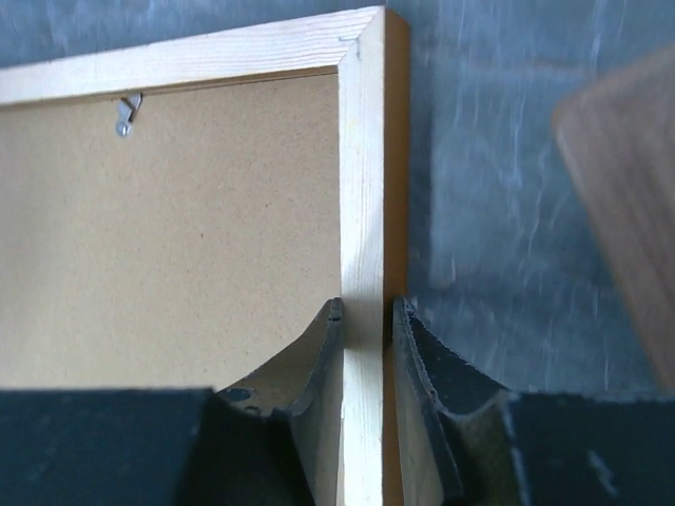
is point (211, 316) closer than 10 centimetres to the camera
Options: Yes | No
-> No
Estimate how far from the lens point (326, 240) is.
Options: 3.9 centimetres | 8.0 centimetres | 16.1 centimetres | 1.9 centimetres
-> 16.1 centimetres
how far past point (248, 382) is point (383, 441), depth-wise
Options: 7.2 centimetres | 2.6 centimetres | 4.3 centimetres
-> 7.2 centimetres
How far is point (546, 415) from where the picture was taken?
Options: 5.4 centimetres | 3.1 centimetres
-> 3.1 centimetres
What is the depth value of point (634, 161)?
Options: 19.7 centimetres | 9.7 centimetres
-> 9.7 centimetres
Estimate the real-world distance between point (326, 240) and point (383, 441).
Options: 7.2 centimetres | 11.8 centimetres
-> 7.2 centimetres
Need depth of point (223, 224) from the camera.
Options: 18.3 centimetres | 36.0 centimetres
-> 18.3 centimetres
